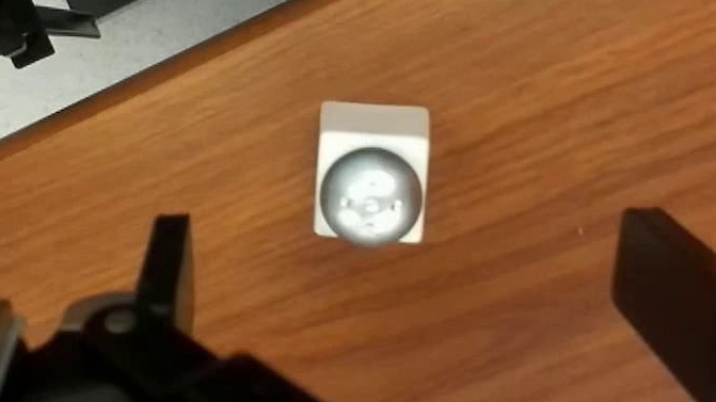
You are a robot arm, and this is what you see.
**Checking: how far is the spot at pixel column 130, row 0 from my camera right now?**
about 96.5 cm

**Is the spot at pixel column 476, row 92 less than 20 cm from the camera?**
nope

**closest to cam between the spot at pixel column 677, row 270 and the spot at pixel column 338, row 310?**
the spot at pixel column 677, row 270

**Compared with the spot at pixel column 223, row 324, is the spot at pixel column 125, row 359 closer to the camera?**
yep

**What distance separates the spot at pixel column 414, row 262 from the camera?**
about 27.8 cm

